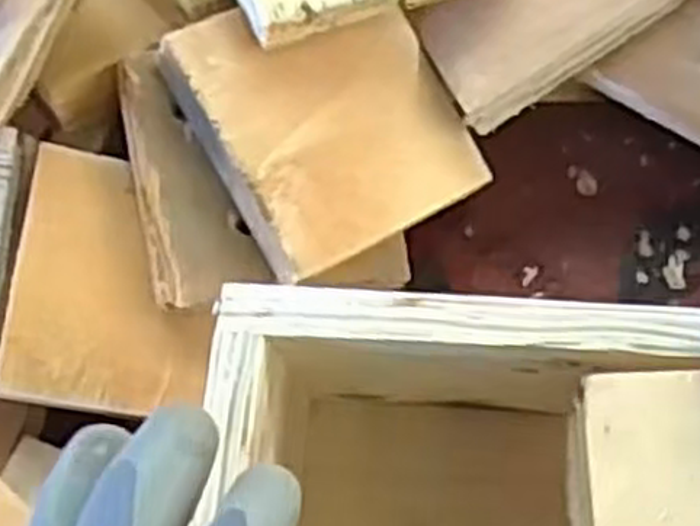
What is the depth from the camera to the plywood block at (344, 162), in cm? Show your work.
Opposite edges: (229, 10), (365, 252)
Actual size parallel to the image plane ~ 9.7 cm
Size in the image = sqrt((365 - 229)**2 + (252 - 10)**2) = 278 px
Focal length ~ 1060 px
Depth = focal length * actual size / size in the image = 1060 * 9.7 / 278 = 37.0 cm
